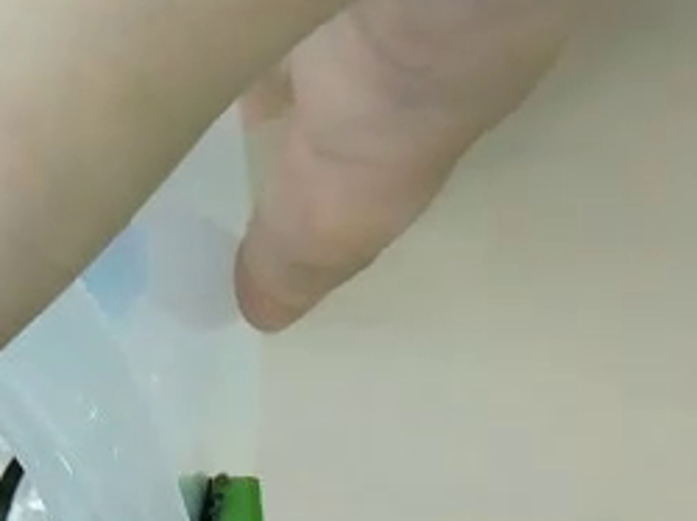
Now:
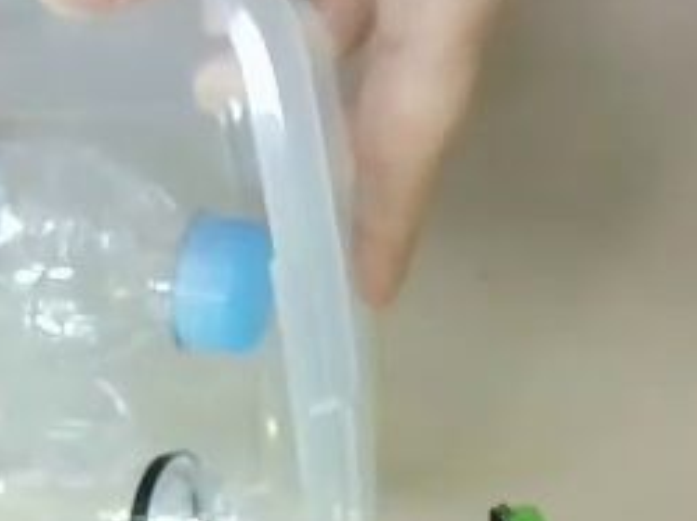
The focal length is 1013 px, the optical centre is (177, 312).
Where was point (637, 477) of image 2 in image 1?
[660, 180]
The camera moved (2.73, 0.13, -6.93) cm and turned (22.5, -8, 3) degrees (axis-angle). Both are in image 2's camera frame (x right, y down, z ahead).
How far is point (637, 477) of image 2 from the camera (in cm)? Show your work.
Match in image 1: (660, 180)
Lens distortion: too large to triangulate
Depth by eye ≈ 33.4 cm
